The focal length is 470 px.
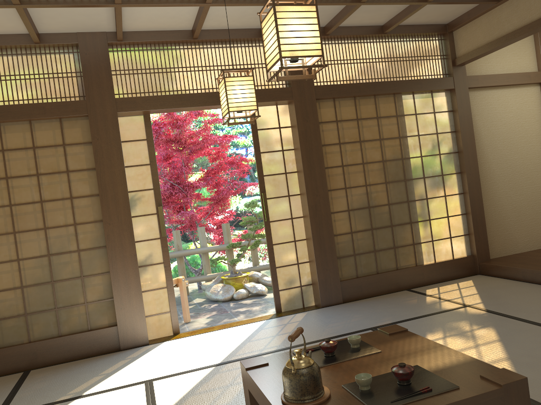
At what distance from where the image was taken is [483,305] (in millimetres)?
4251

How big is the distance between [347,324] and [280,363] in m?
1.86

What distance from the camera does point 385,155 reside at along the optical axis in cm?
535

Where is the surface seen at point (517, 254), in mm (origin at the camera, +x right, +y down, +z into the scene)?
(3040, 641, 5767)

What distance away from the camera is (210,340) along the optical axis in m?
4.29

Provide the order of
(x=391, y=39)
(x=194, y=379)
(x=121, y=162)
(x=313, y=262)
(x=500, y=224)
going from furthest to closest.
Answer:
(x=500, y=224), (x=391, y=39), (x=313, y=262), (x=121, y=162), (x=194, y=379)

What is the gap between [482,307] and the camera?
13.8 feet

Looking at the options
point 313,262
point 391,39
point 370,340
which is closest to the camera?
point 370,340

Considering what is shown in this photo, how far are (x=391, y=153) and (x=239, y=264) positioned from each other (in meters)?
6.60

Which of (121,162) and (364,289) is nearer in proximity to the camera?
(121,162)

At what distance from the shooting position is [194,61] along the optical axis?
4.75m

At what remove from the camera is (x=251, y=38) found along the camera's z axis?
4.86 meters

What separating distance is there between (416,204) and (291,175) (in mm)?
1534

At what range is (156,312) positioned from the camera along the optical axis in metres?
4.68

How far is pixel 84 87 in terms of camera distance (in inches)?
171

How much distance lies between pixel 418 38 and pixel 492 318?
3337 mm

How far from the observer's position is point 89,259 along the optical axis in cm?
441

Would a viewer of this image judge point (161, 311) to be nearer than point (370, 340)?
No

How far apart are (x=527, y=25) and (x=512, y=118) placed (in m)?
1.59

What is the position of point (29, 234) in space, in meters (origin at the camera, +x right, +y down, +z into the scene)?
(-2.20, 0.29, 4.26)

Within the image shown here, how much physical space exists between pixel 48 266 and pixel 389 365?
3312 mm

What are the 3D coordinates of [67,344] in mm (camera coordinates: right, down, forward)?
(-1858, 1298, 4286)

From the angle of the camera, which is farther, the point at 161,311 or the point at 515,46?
the point at 515,46
